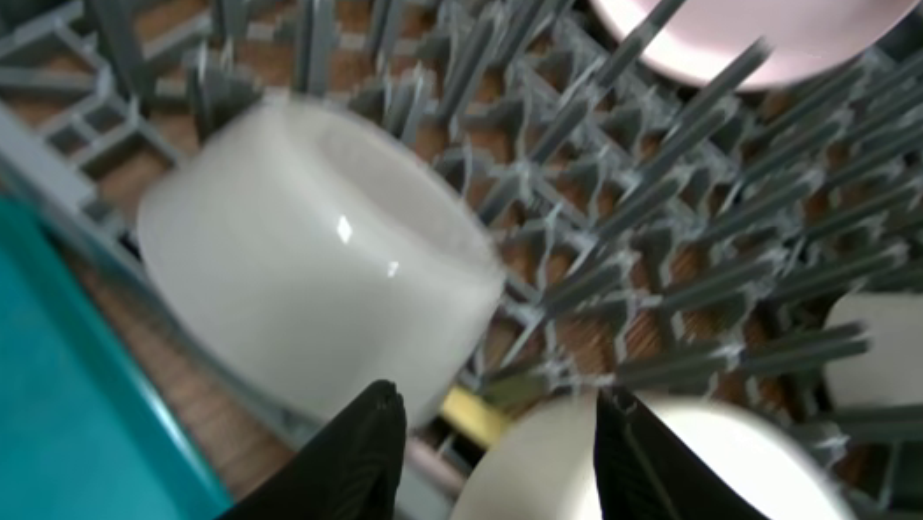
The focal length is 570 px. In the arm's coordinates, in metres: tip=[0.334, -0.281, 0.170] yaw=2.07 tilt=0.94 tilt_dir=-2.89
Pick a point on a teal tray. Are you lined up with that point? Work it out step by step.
Teal tray: at (65, 445)
Where the gripper would land if it went straight down: (370, 450)
Offset right in the image: about -0.112 m
Offset up in the image: about 0.000 m
Image right, in the arm's axes = (cos(yaw), sin(yaw)) = (cos(2.07), sin(2.07)) = (-0.479, 0.878)
Image up, in the arm's axes = (-sin(yaw), cos(yaw)) = (-0.878, -0.479)
Move = offset right * image right + offset up * image up = -0.112 * (-0.479, 0.878) + 0.000 * (-0.878, -0.479) = (0.054, -0.098) m
Target = tip + move = (0.334, -0.281) + (0.054, -0.098) = (0.388, -0.379) m
Length of the move = sqrt(0.054^2 + (-0.098)^2) = 0.112 m
Lined up (within 0.02 m)? 0.112 >= 0.02, so no
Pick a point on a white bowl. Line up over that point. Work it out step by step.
White bowl: at (327, 269)
Where the gripper would land if it went straight down: (370, 450)
Offset right in the image: about -0.029 m
Offset up in the image: about 0.036 m
Image right, in the arm's axes = (cos(yaw), sin(yaw)) = (cos(2.07), sin(2.07)) = (-0.479, 0.878)
Image up, in the arm's axes = (-sin(yaw), cos(yaw)) = (-0.878, -0.479)
Move = offset right * image right + offset up * image up = -0.029 * (-0.479, 0.878) + 0.036 * (-0.878, -0.479) = (-0.018, -0.043) m
Target = tip + move = (0.334, -0.281) + (-0.018, -0.043) = (0.316, -0.324) m
Length of the move = sqrt((-0.018)^2 + (-0.043)^2) = 0.047 m
Lined up before the move (within 0.02 m)? 0.047 >= 0.02, so no
